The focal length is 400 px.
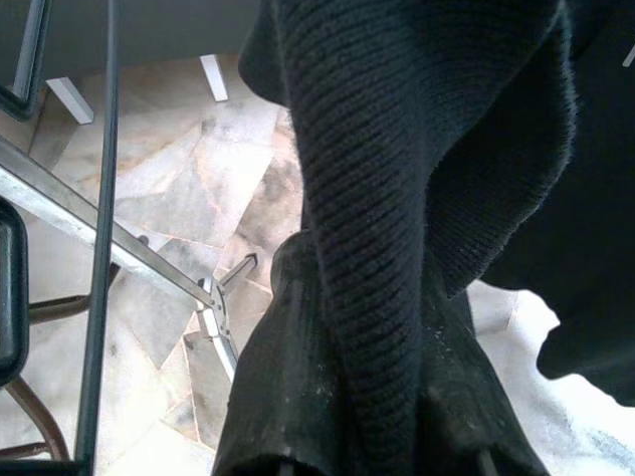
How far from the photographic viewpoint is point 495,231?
9.2 centimetres

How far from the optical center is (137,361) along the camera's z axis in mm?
798

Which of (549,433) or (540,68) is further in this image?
(549,433)

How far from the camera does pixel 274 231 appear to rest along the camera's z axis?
927 millimetres

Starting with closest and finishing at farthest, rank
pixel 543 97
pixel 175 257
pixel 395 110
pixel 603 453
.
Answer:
pixel 395 110 < pixel 543 97 < pixel 603 453 < pixel 175 257

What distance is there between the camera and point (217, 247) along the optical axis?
0.919 metres

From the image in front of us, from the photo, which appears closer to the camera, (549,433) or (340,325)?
(340,325)

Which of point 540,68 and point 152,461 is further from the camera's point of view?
point 152,461

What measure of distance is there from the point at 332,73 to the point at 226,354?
0.558m

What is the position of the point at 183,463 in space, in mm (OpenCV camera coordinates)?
(-233, 392, 697)

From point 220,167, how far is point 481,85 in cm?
102.2

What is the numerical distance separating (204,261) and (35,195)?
0.621 meters

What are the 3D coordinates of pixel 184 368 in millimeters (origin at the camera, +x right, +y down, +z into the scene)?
(-258, 253, 783)

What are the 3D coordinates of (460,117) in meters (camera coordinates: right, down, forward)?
(0.026, -0.022, 0.073)

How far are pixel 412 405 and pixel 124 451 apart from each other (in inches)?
32.70

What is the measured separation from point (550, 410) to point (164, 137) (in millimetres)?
1093

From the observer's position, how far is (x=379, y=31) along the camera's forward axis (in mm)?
55

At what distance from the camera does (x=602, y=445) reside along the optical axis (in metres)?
0.656

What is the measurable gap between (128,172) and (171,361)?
536 mm

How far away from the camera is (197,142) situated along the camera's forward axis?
109.4 cm

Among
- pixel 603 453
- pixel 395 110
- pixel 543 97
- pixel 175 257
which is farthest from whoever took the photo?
pixel 175 257

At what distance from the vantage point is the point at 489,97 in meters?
0.072

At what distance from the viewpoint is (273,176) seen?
101.1 cm
